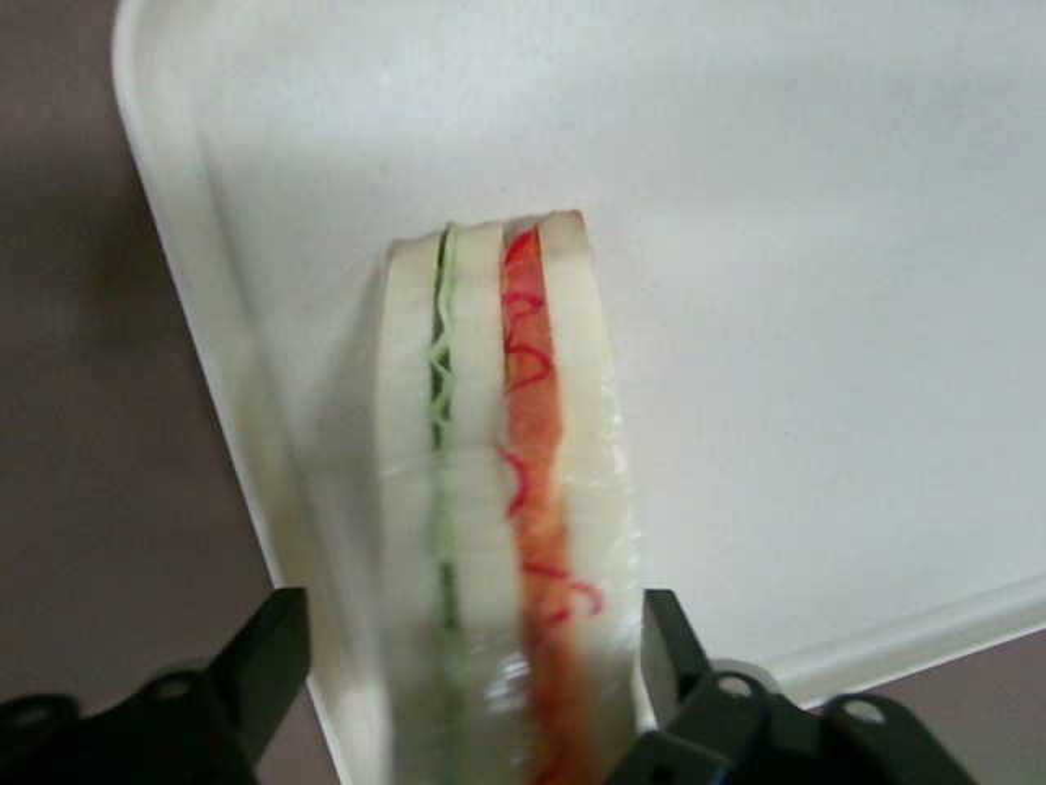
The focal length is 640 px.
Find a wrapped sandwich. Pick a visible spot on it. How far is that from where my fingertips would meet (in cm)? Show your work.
Where the fingertips would meet: at (480, 604), depth ≈ 16.3 cm
Wrapped sandwich: at (499, 491), depth ≈ 11.9 cm
Ahead = object depth - fingertip depth = 11.9 - 16.3 = -4.4 cm
Right of the fingertips ≈ 0.7 cm
Down from the fingertips ≈ -3.5 cm
Distance = √(ahead² + right² + down²) = √((-4.4)² + 0.7² + (-3.5)²) = 5.7 cm
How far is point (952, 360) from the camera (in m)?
0.221
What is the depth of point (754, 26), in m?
0.158
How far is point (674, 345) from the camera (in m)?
0.187
